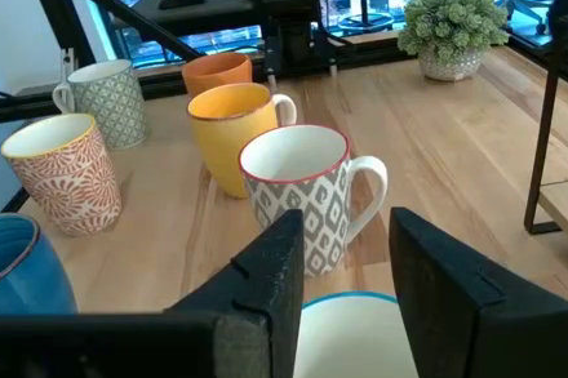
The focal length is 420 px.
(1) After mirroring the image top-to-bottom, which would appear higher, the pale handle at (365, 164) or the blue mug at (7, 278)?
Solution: the blue mug
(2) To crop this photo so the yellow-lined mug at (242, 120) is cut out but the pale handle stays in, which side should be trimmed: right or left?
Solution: left
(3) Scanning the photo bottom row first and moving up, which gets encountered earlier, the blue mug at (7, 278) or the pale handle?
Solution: the blue mug
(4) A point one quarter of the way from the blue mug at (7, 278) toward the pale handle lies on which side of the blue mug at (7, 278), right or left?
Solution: right
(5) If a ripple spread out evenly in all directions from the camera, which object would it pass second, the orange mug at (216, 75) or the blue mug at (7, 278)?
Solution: the orange mug
